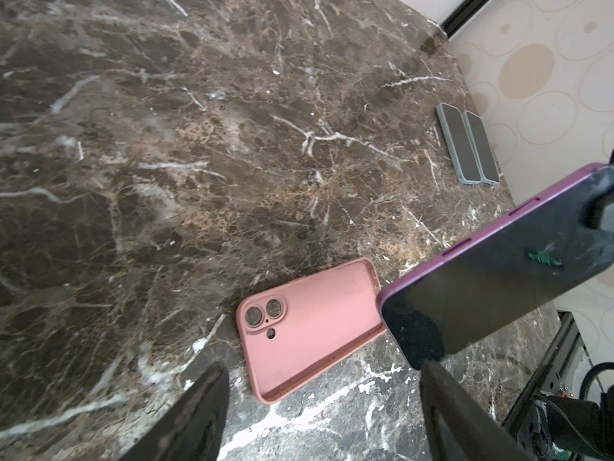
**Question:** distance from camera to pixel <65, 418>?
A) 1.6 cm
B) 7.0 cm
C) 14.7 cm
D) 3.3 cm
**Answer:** C

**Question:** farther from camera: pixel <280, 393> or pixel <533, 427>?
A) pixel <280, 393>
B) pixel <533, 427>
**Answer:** B

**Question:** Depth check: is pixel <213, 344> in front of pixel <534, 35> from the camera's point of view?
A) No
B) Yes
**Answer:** B

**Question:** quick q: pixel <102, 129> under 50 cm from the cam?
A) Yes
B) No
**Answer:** A

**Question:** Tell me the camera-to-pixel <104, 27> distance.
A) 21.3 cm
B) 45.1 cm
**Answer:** A

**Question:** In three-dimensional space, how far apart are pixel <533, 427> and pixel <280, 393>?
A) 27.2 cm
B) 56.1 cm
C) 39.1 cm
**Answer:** C

